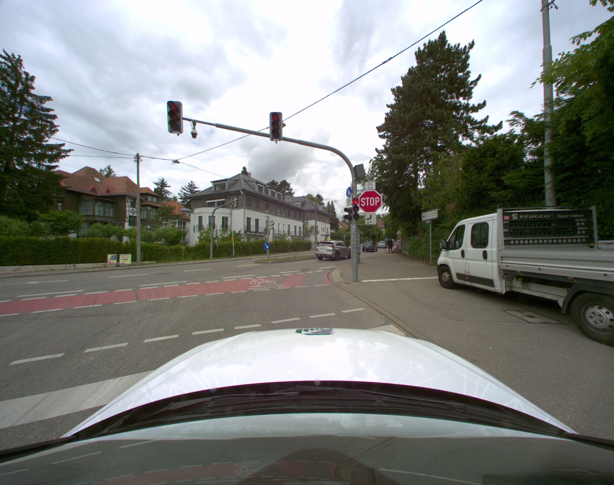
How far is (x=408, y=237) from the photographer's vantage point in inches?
748

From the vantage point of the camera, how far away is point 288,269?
12994 millimetres

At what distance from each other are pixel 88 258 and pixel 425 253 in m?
27.1

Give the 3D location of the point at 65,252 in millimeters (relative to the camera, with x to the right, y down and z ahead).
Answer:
(-20483, 950, 19111)

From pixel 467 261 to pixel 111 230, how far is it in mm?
39875

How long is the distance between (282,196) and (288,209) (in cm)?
312

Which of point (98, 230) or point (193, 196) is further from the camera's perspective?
point (193, 196)

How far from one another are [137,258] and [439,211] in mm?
24375

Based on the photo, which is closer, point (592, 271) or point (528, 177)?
point (592, 271)

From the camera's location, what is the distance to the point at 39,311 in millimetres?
5326

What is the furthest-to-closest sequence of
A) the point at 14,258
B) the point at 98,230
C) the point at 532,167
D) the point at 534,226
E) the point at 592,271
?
1. the point at 98,230
2. the point at 14,258
3. the point at 532,167
4. the point at 534,226
5. the point at 592,271

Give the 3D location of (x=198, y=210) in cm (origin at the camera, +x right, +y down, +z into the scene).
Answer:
(-1730, -462, 3535)

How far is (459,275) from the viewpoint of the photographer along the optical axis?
663 centimetres

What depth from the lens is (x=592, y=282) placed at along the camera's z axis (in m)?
3.38

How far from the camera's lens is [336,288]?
7.60m

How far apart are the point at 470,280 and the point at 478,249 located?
90cm

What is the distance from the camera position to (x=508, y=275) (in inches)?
203

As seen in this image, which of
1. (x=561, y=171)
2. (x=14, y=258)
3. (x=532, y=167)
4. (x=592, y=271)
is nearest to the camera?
(x=592, y=271)

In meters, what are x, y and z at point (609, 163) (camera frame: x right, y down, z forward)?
(7.33, -1.89, 5.64)

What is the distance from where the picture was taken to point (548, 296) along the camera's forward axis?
439 centimetres

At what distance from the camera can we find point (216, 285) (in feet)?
27.6

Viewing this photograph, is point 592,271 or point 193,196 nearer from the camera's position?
point 592,271

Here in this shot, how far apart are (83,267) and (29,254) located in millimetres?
3411
